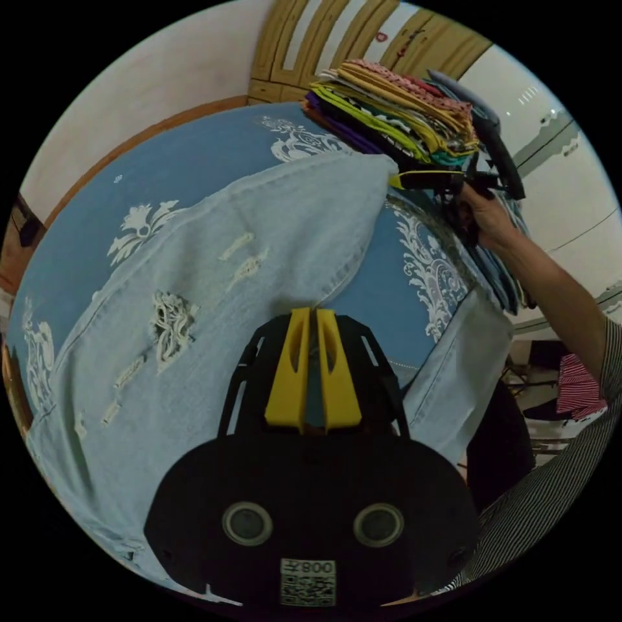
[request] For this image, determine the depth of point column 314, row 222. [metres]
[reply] 0.266
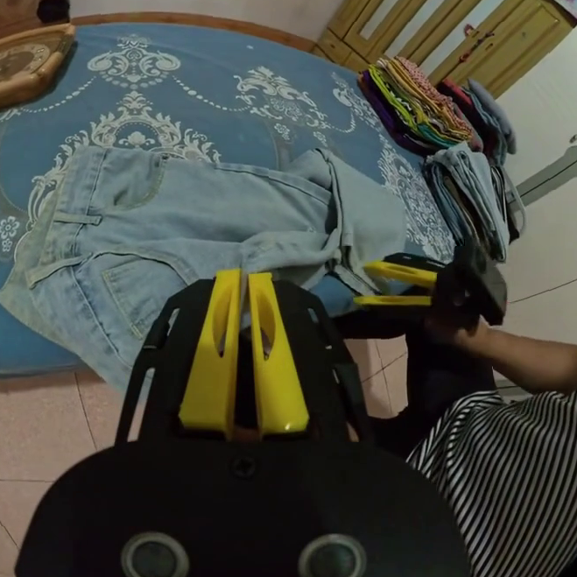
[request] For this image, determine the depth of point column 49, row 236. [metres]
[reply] 0.252
